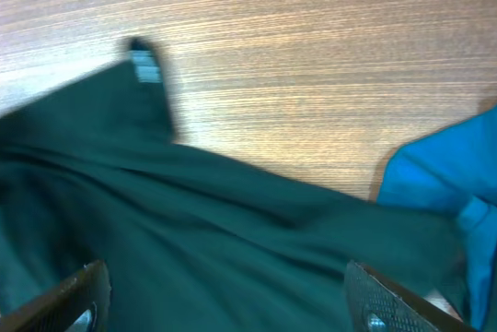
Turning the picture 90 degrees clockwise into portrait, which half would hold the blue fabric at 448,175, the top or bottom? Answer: bottom
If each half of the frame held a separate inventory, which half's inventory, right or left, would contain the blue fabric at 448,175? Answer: right
